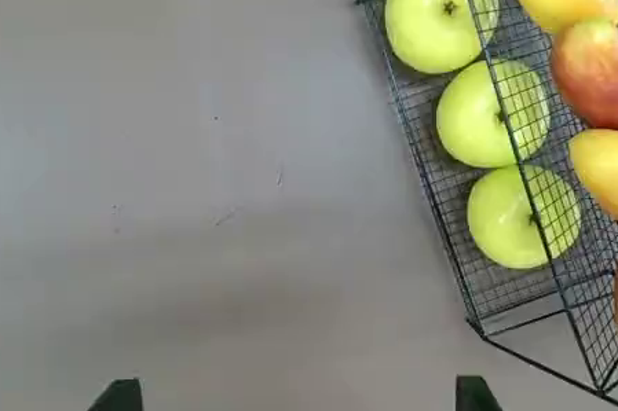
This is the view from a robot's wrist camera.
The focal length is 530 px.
I need to move sideways to line up with the green apple at pixel (428,17), and the move is 9.6 cm to the right.
From the hand camera's perspective, the green apple at pixel (428,17) is offset from the gripper centerline by 18.0 cm up.
Measured from the camera, the green apple at pixel (428,17) is 49.8 cm away.
